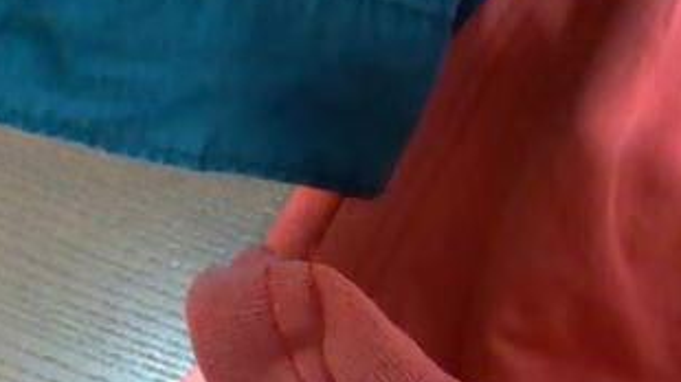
<question>Tell me how far into the scene the surface at 244,323 sits, measured from the camera.
Options: 11.5 cm | 20.8 cm</question>
<answer>11.5 cm</answer>
<question>Nearer to camera: the surface at 629,178, or the surface at 77,45?
Options: the surface at 629,178 | the surface at 77,45</question>
<answer>the surface at 77,45</answer>
<question>How far does the surface at 352,91 lie from the point of view of this shot?
Options: 7.1 cm | 13.3 cm</question>
<answer>13.3 cm</answer>
<question>Give an estimate of the distance between the surface at 244,323 and the surface at 249,301.</question>
<answer>0.4 cm.</answer>
<question>How far back from the lens is the surface at 321,365?
Options: 18.1 cm | 11.4 cm</question>
<answer>11.4 cm</answer>
<question>What's the depth of the surface at 249,301 in this frame?
Options: 5.7 cm | 11.5 cm</question>
<answer>11.5 cm</answer>
